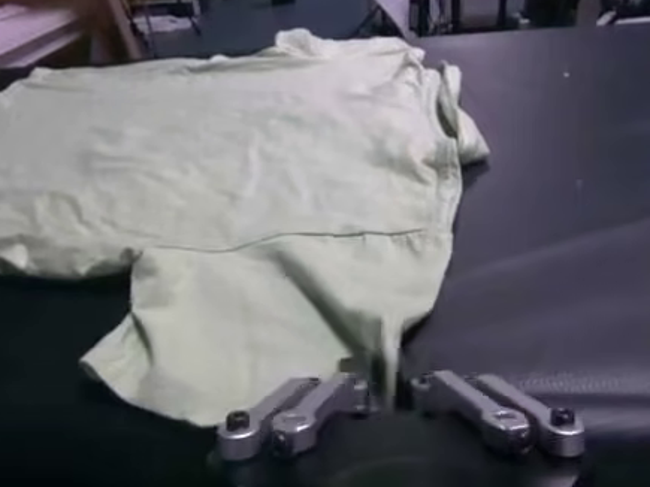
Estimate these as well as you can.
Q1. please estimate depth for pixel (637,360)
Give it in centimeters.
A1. 21.6 centimetres

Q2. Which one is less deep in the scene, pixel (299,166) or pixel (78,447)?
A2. Pixel (78,447)

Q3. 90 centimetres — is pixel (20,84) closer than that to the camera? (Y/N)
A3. Y

